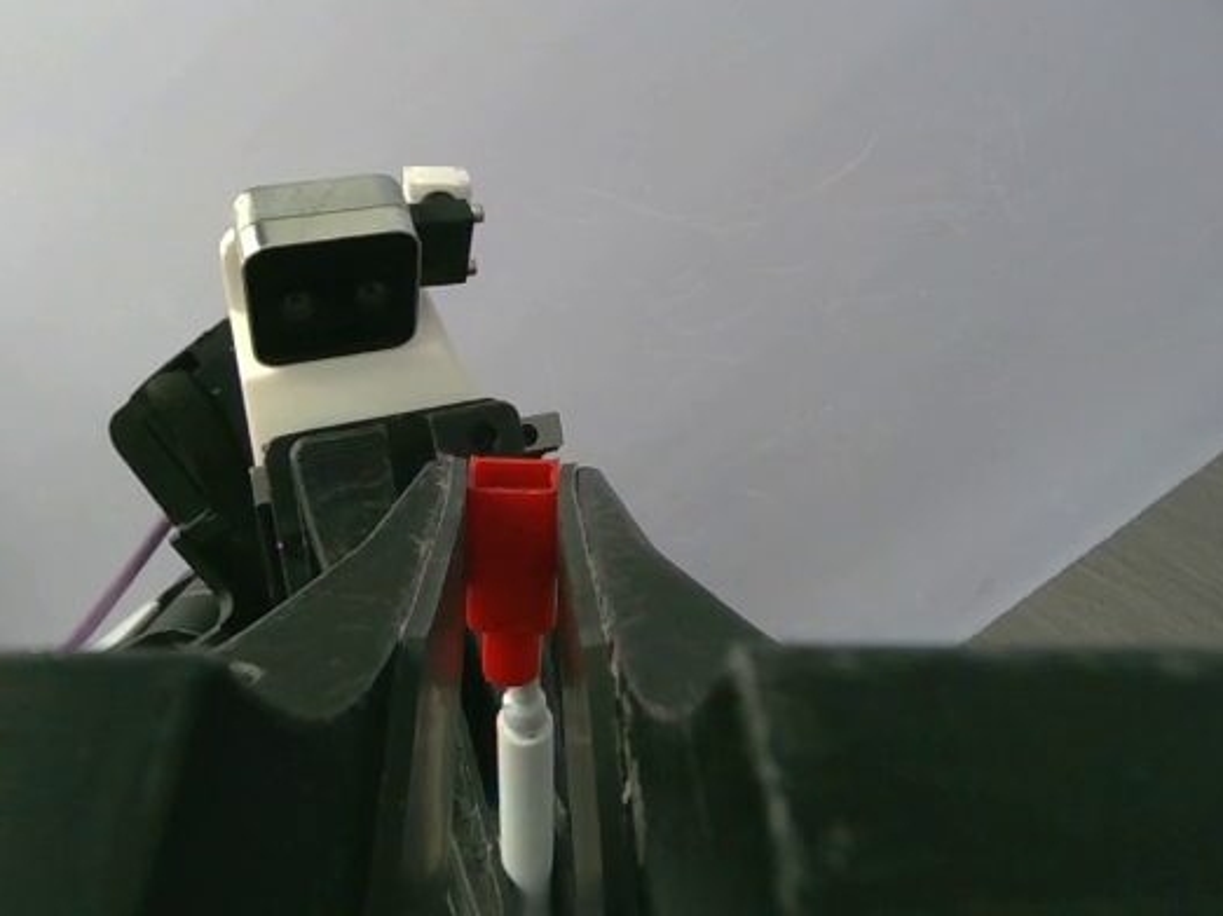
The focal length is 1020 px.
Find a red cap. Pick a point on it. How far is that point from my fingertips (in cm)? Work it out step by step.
Where the fingertips would meet: pixel (508, 489), depth ≈ 14.9 cm
Red cap: pixel (509, 483), depth ≈ 14.1 cm
Ahead = object depth - fingertip depth = 14.1 - 14.9 = -0.8 cm
Right of the fingertips ≈ 0.0 cm
Down from the fingertips ≈ -0.2 cm
Total distance = √(ahead² + right² + down²) = √((-0.8)² + 0.0² + (-0.2)²) = 0.8 cm
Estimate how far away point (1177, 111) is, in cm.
68.5
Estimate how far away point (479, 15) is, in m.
0.663
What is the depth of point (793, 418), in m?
0.714
